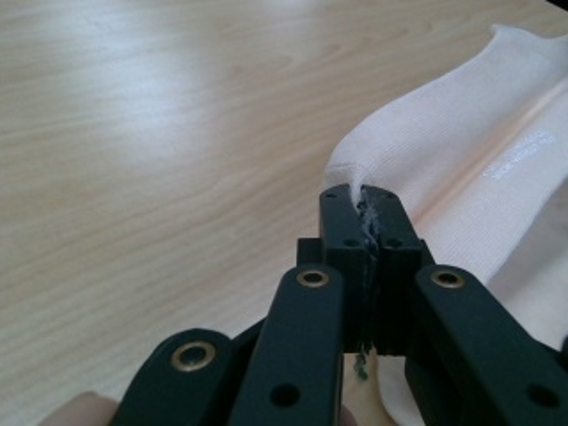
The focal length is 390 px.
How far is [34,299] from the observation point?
0.16 meters

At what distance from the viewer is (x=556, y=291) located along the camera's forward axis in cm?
18.1

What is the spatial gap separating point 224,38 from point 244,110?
3.70 inches

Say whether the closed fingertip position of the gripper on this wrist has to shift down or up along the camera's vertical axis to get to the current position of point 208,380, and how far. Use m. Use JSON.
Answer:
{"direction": "down", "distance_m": 0.016}

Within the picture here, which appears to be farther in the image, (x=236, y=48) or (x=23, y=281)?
(x=236, y=48)

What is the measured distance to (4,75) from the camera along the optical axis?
0.824 feet

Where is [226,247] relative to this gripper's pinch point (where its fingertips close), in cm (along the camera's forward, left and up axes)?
(7.2, 4.6, -0.9)

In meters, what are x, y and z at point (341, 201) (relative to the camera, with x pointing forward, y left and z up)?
(0.099, -0.015, 0.003)

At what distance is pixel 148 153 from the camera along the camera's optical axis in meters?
0.22

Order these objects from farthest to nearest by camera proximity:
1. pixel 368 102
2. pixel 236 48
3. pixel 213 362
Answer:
pixel 236 48
pixel 368 102
pixel 213 362

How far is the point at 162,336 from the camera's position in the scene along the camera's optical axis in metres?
0.16

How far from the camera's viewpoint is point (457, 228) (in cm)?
11.1

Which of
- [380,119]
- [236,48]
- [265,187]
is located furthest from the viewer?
[236,48]

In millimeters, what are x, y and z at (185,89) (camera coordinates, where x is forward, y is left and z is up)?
(259, 64, 81)

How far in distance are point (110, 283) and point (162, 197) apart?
50 millimetres

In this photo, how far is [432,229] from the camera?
111 mm

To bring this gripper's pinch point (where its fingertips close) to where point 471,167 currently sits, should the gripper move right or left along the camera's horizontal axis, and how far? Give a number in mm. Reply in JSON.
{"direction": "right", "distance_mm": 46}

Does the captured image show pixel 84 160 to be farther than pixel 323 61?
No

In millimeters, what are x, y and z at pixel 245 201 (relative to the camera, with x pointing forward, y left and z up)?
(203, 19, 6)

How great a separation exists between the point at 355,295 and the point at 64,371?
0.396 feet

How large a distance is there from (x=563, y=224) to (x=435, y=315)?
0.636 ft

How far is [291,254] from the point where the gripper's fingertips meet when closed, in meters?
0.07

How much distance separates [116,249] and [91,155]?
6.5cm

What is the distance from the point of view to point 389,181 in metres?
0.11

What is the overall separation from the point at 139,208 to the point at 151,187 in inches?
0.58

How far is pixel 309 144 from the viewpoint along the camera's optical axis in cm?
23.5

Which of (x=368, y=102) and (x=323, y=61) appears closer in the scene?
(x=368, y=102)
